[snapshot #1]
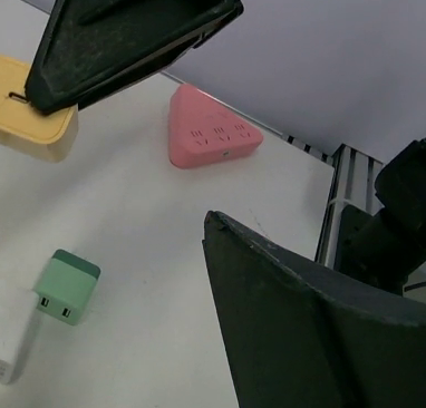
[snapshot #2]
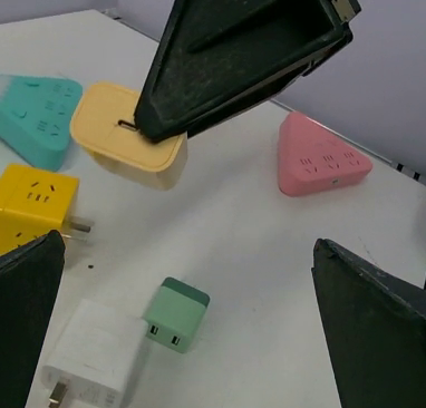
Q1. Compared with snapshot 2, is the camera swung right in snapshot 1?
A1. yes

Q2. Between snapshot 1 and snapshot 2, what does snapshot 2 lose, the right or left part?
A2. right

